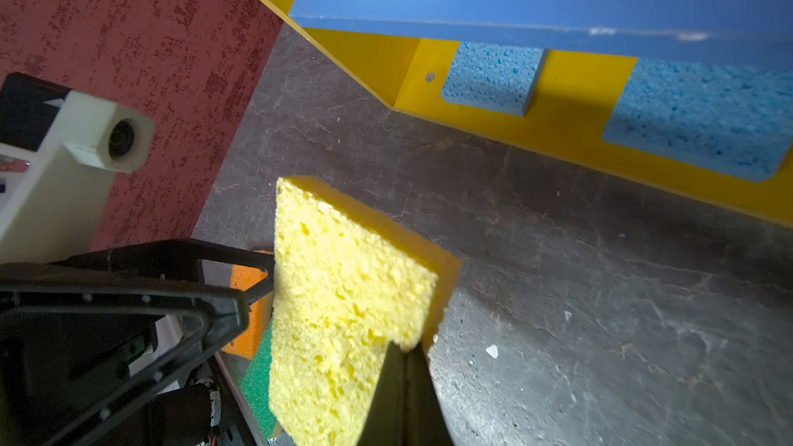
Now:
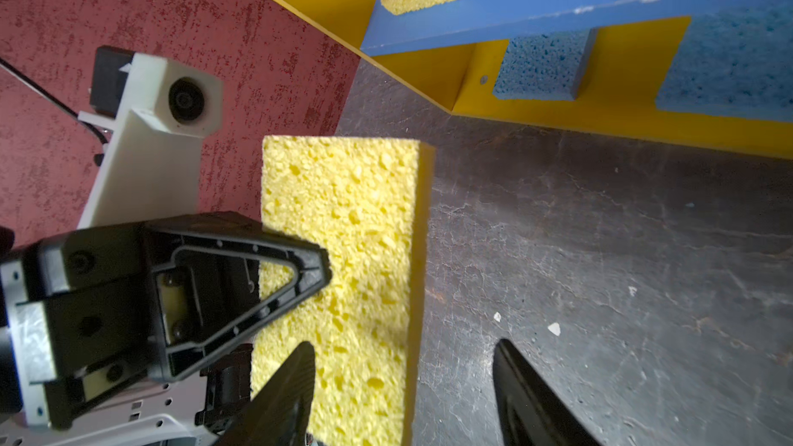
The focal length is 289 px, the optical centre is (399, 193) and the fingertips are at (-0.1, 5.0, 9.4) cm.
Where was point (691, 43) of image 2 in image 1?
[638, 81]
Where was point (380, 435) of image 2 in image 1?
out of view
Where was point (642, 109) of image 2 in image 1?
[587, 136]
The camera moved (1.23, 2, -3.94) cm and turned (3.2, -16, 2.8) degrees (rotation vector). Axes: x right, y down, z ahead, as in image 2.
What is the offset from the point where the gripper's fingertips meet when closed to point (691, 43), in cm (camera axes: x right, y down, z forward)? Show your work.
Match in image 1: (638, 81)
Lens distortion: small
Corrected for the turn = (638, 81) rotated by (-3.2, 16, -2.8) degrees = (802, 46)
Shift in x = 802 − 691 = 111 px
Pixels from centre = 802 − 399 = 403 px
Depth = (focal length × move right − pixels from centre × move ahead) ÷ shift = (289 × 1.23 − 403 × (-3.94)) ÷ 111 = (355.47 − (-1587.82)) ÷ 111 = 1943.29 ÷ 111 = 17.5 cm
Right of the camera ≈ 17.8 cm
Down from the camera ≈ -8.5 cm
Offset = (right, down, depth) − fingertips = (17.8, -8.5, 17.5) − (-0.1, 5.0, 9.4) = (17.9, -13.5, 8.1) cm
Between the fingers? no
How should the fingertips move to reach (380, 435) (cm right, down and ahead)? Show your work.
Match in image 1: out of view, so can't triangulate
Depth ≈ 11.2 cm
Right of the camera ≈ -0.7 cm
Down from the camera ≈ 8.8 cm
Offset = (right, down, depth) − fingertips = (-0.7, 8.8, 11.2) − (-0.1, 5.0, 9.4) = (-0.6, 3.8, 1.8) cm
Between the fingers? no
